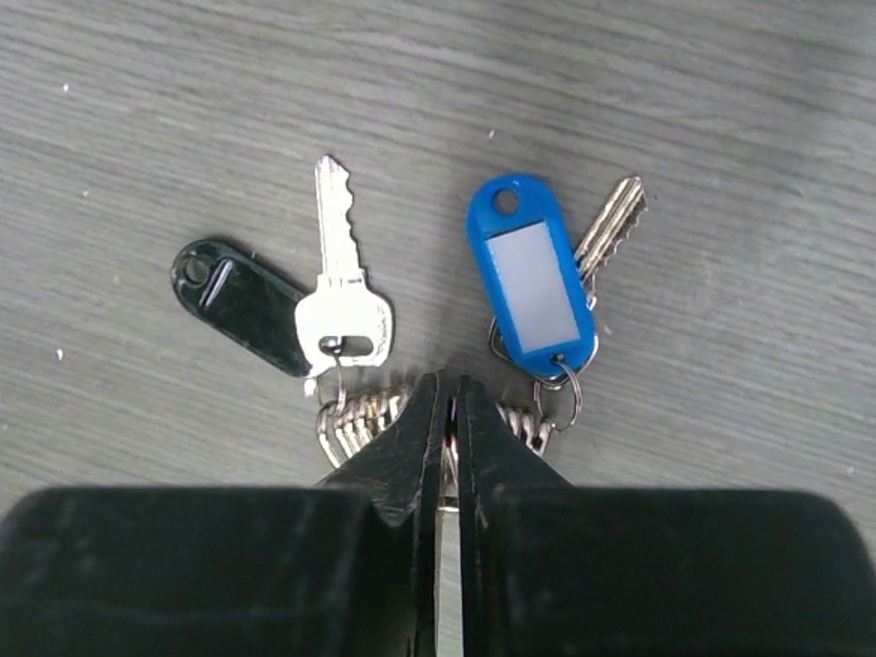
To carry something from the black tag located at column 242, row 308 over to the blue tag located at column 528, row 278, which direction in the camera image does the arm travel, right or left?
right

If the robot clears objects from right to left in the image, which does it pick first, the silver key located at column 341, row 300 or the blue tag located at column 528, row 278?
the blue tag

